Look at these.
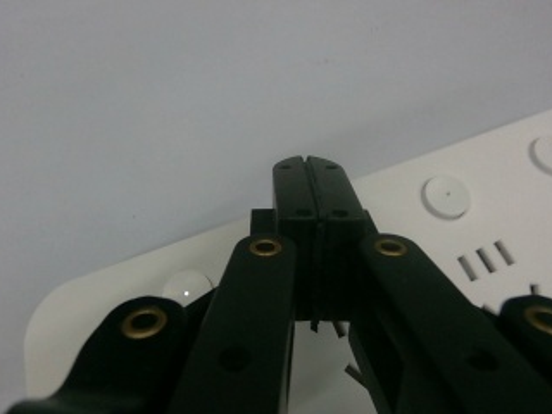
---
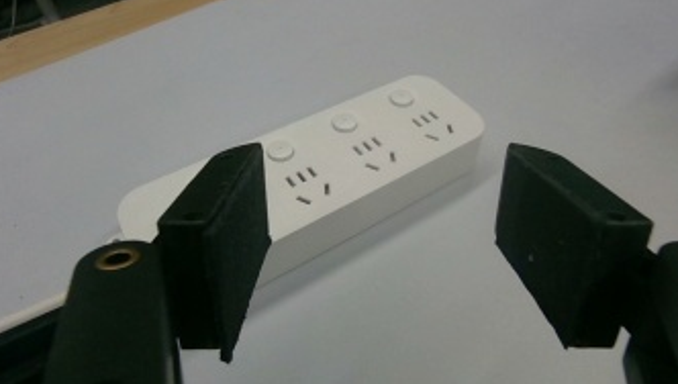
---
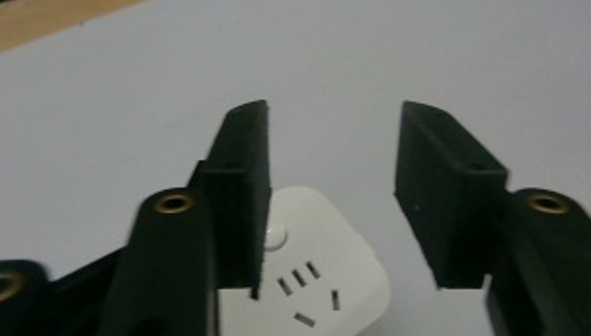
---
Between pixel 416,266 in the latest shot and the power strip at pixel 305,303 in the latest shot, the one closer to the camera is the power strip at pixel 305,303 in the latest shot.
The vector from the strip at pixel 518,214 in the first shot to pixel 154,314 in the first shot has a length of 111 millimetres.
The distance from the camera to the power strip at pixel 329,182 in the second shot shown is 231 millimetres.
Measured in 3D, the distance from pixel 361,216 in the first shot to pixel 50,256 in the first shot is 123 millimetres.
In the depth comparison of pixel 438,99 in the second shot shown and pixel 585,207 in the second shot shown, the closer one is pixel 585,207 in the second shot shown.
